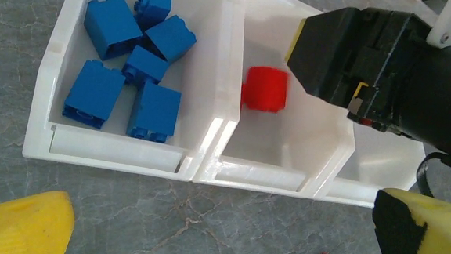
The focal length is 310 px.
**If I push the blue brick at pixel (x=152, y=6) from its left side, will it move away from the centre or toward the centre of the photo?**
Toward the centre.

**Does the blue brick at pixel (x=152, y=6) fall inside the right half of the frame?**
No.

